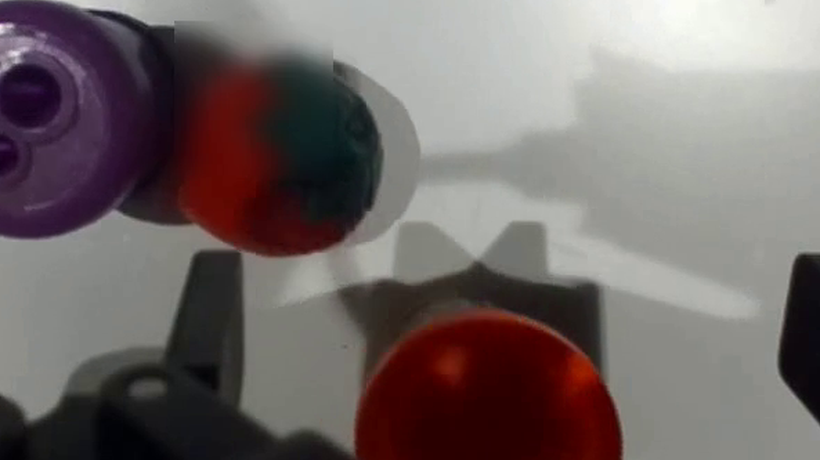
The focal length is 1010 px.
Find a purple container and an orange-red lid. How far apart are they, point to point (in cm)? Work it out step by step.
Purple container: at (42, 84), depth: about 18.6 cm
Orange-red lid: at (484, 430), depth: about 18.9 cm
Offset in the image plane: about 10.4 cm
Depth offset = 18.9 - 18.6 = 0.3 cm
Distance = sqrt(offset in the image plane^2 + depth offset^2) = sqrt(10.4^2 + 0.3^2) = 10.4 cm
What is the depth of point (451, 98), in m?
0.24
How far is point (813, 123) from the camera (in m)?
0.24
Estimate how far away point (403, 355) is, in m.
0.19
